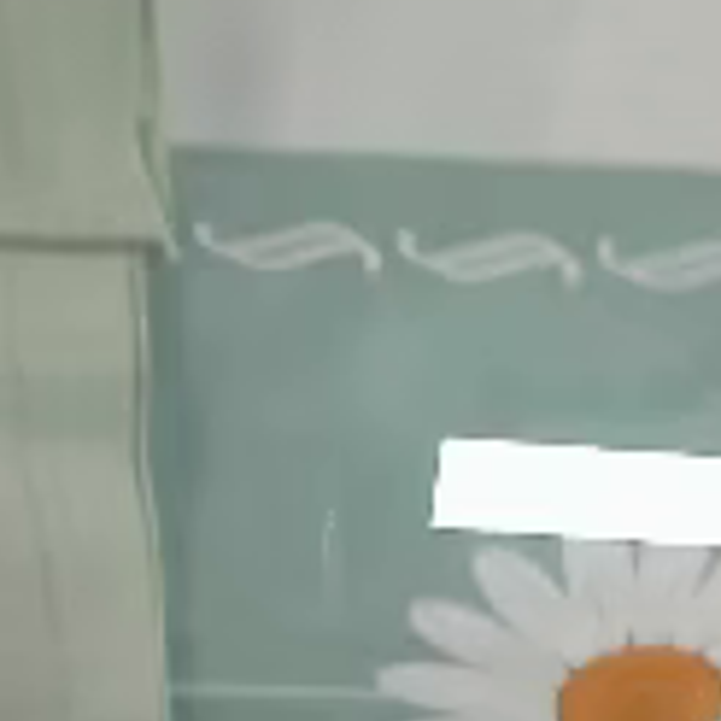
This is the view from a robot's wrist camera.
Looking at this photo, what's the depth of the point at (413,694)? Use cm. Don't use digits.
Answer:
thirty-one centimetres
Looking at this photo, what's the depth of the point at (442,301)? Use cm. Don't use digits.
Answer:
twenty-six centimetres
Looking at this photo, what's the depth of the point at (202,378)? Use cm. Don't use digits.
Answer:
twenty-seven centimetres
